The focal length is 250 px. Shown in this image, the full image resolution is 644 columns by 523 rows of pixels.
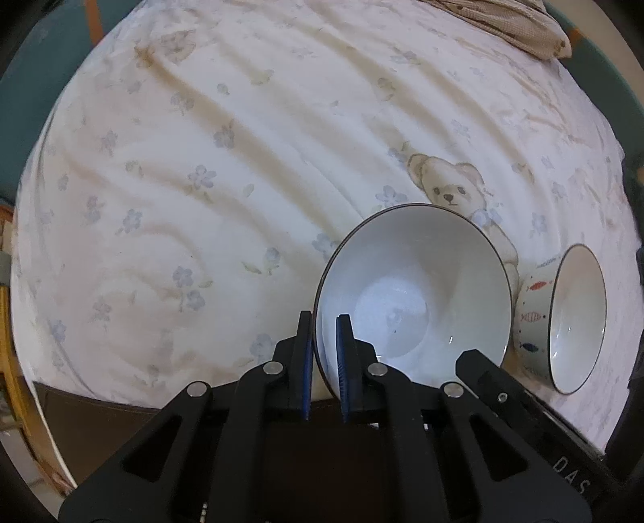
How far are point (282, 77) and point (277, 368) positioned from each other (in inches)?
8.87

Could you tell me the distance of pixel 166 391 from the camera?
0.130 metres

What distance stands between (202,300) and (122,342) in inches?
3.24

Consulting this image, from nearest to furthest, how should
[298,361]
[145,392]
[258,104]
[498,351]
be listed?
[298,361] → [498,351] → [145,392] → [258,104]

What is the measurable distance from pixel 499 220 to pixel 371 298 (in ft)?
0.398

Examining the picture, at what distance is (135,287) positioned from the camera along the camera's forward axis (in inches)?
5.63

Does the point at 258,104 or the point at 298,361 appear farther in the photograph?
the point at 258,104

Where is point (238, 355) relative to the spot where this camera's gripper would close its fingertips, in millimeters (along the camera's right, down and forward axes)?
(-53, 26, 10)

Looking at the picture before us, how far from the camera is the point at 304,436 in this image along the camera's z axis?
0.432 feet

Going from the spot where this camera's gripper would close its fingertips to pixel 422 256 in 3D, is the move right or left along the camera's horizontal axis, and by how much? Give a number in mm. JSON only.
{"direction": "right", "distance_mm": 60}

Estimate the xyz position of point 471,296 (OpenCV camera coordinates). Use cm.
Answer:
(9.0, 2.4, 13.2)

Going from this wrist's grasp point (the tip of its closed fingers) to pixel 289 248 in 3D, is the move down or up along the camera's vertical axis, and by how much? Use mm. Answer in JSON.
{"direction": "up", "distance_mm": 41}

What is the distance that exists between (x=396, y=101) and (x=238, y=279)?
0.193 metres

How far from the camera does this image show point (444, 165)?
0.167 meters

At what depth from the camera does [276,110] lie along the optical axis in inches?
6.69

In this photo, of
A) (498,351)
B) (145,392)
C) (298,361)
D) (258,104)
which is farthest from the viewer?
(258,104)

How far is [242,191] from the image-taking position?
0.525ft

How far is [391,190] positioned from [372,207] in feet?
0.065

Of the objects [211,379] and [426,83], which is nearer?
[211,379]

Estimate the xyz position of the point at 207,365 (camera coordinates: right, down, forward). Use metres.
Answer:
(-0.075, 0.069, 0.138)

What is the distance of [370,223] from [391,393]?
72 millimetres

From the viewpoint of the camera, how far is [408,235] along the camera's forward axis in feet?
0.411

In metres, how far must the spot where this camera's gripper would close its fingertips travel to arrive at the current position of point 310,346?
0.039

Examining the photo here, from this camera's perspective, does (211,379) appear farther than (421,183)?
No

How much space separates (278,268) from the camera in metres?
0.154

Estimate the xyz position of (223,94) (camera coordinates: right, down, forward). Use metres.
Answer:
(-0.087, -0.142, 0.168)

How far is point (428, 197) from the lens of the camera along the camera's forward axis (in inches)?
6.64
